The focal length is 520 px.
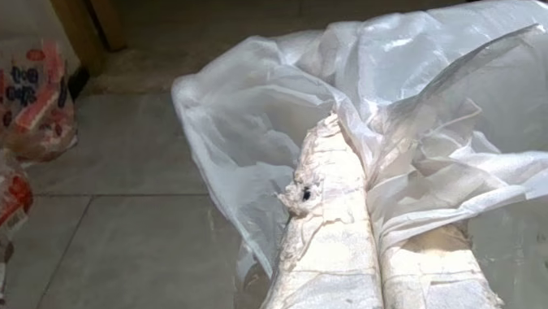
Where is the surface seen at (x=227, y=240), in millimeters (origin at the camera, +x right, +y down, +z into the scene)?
(-88, 167, 1031)

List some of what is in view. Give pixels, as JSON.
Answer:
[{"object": "trash bag", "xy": [528, 110]}]

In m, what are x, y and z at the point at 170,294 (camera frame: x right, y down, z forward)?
(-0.186, 0.253, 0.962)

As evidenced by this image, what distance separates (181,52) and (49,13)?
1.164 feet

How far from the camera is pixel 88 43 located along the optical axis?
1.51 metres

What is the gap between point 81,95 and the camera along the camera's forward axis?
147.4 cm

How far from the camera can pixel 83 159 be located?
1.28 metres

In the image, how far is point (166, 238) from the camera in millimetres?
1061

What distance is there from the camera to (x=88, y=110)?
141.3cm

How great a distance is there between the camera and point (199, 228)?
1065 millimetres

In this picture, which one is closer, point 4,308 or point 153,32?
point 4,308

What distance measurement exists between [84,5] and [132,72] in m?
0.22

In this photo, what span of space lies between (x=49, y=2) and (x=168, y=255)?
0.75 m

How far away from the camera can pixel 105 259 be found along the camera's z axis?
104.7cm

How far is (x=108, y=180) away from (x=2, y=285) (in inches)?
11.62

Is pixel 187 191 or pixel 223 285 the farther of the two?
pixel 187 191

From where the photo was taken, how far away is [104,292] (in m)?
0.99
